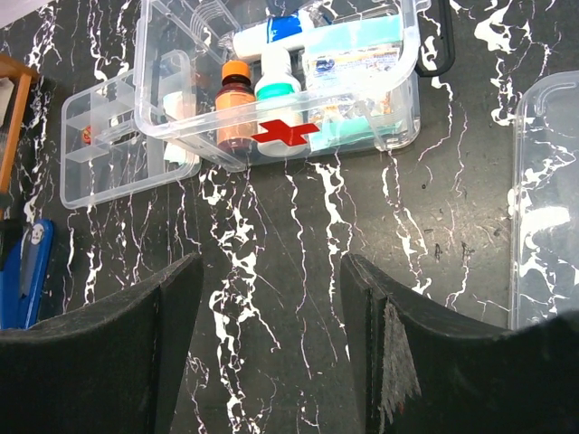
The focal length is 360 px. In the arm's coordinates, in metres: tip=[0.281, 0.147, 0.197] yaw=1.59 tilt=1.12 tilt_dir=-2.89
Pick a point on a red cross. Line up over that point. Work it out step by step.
Red cross: pixel (278, 130)
Where the gripper would land: (365, 274)
Gap right in the image ≈ -0.050 m
Gap up in the image ≈ 0.114 m
Image right, in the arm's axes = (cos(yaw), sin(yaw)) = (cos(1.59), sin(1.59)) = (-0.019, 1.000)
Image up, in the arm's axes = (-sin(yaw), cos(yaw)) = (-1.000, -0.019)
Move = gap right × image right + gap up × image up = -0.050 × (-0.019, 1.000) + 0.114 × (-1.000, -0.019) = (-0.113, -0.052) m
Goal = tip + move = (0.281, 0.147) + (-0.113, -0.052) = (0.168, 0.095) m
Length of the move = √((-0.113)² + (-0.052)²) = 0.124 m
Lined up before the move (within 0.02 m)? 0.124 ≥ 0.02, so no
